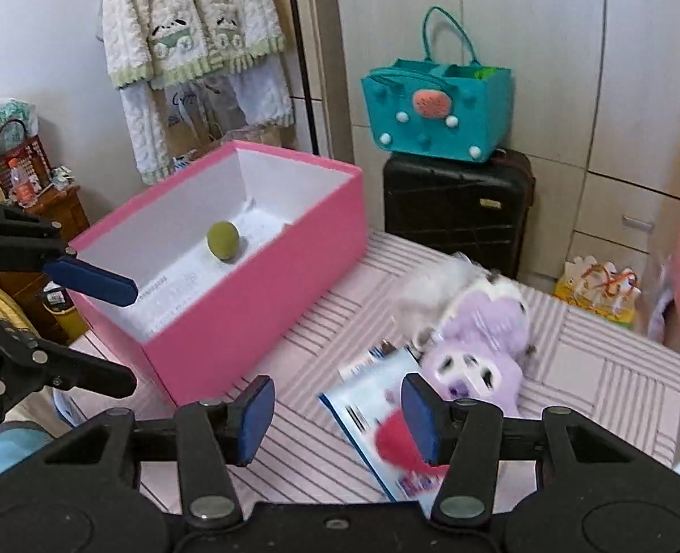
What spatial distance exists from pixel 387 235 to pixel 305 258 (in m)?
0.17

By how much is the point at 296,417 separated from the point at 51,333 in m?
1.27

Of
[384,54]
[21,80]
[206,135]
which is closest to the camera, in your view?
[384,54]

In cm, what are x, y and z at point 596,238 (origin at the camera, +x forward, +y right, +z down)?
(103.9, 72.6, -11.2)

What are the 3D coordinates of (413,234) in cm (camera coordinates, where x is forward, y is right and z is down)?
(107.5, 18.9, -10.9)

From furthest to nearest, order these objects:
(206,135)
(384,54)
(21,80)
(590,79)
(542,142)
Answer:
(206,135) → (21,80) → (384,54) → (542,142) → (590,79)

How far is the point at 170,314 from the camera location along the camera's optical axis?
44.9 cm

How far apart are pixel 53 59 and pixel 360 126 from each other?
1.25 meters

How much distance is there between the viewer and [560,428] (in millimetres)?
77

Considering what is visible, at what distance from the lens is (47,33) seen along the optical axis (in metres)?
1.14

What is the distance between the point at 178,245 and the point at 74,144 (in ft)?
4.52

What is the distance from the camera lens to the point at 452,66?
0.90m

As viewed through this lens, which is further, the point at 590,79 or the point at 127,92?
the point at 127,92

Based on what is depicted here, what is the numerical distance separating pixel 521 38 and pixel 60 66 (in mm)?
1612

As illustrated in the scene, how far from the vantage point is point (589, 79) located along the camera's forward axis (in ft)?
2.64

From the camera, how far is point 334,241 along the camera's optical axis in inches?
17.25

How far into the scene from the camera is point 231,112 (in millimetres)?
1609

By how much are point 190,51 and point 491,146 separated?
0.86 meters

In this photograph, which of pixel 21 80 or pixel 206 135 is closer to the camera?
pixel 21 80

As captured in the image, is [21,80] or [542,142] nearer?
[542,142]

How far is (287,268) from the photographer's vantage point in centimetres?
38.3

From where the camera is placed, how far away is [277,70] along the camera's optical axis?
134.5cm

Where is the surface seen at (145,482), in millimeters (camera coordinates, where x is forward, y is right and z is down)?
(300, -164, 173)
